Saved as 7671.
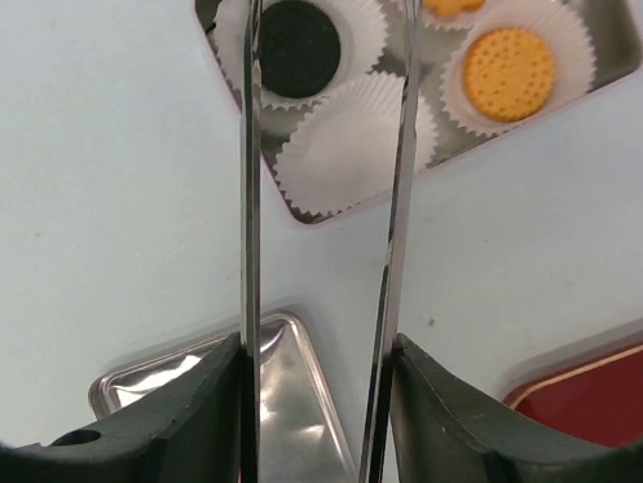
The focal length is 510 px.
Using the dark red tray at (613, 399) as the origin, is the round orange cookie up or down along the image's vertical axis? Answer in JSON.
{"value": "up"}
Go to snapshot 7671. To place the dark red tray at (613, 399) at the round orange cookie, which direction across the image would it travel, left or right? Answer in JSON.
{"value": "left"}
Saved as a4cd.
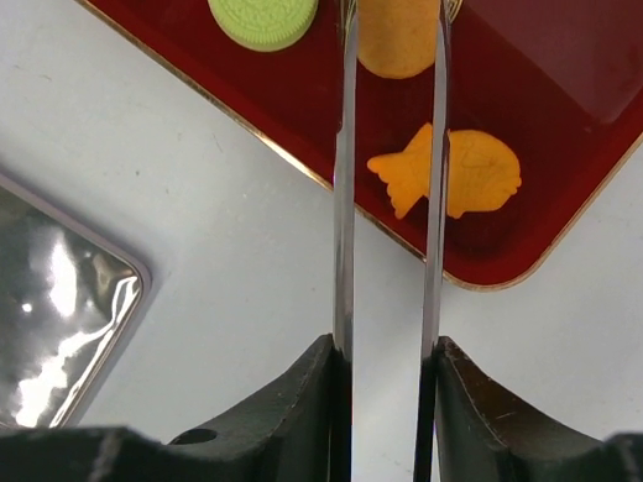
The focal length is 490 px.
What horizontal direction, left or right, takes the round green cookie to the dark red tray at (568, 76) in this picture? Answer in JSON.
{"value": "right"}
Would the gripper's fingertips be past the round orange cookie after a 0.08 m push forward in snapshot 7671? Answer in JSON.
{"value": false}
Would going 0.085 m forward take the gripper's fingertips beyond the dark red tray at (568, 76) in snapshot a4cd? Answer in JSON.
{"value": false}
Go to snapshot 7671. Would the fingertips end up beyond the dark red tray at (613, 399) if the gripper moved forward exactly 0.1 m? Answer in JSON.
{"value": true}
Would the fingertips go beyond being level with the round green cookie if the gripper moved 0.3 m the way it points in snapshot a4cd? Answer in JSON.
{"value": true}
